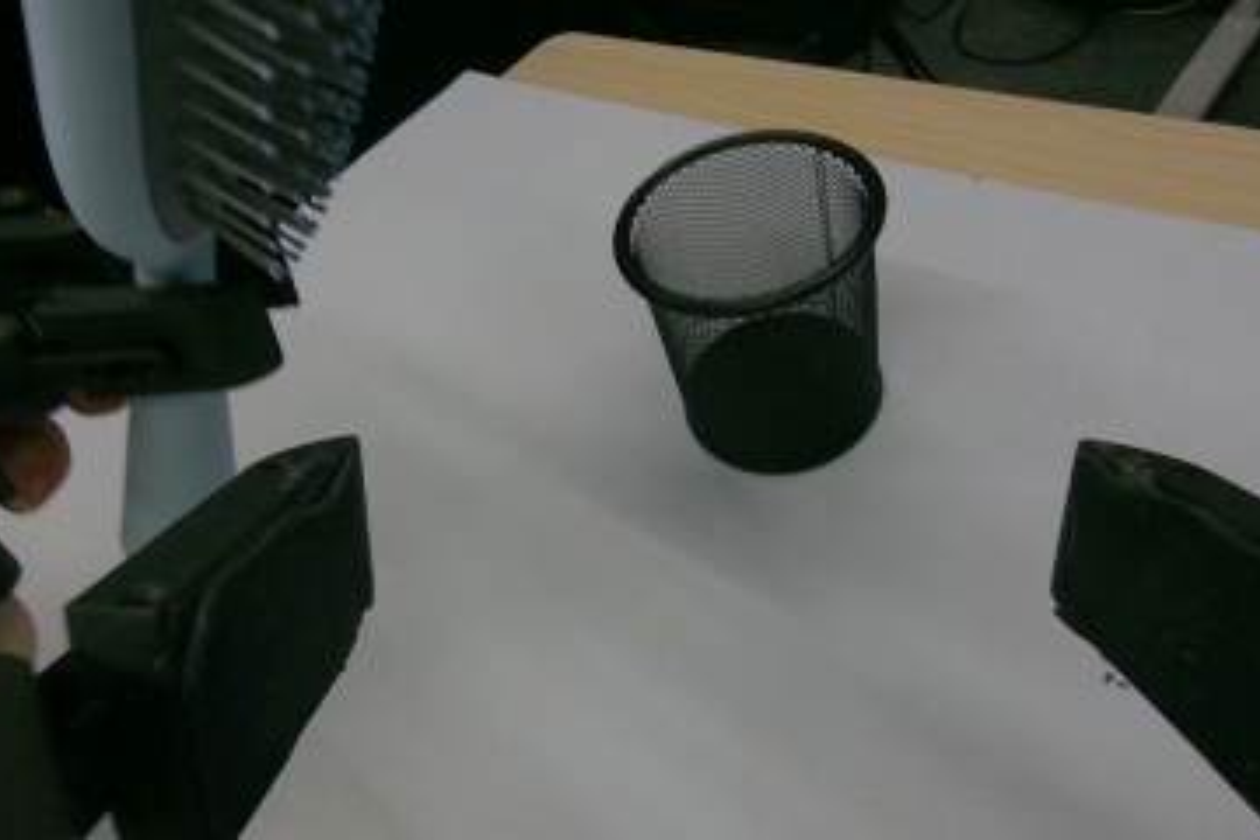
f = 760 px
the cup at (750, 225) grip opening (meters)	0.075
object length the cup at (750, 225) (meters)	0.126
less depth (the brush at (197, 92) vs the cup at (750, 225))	brush
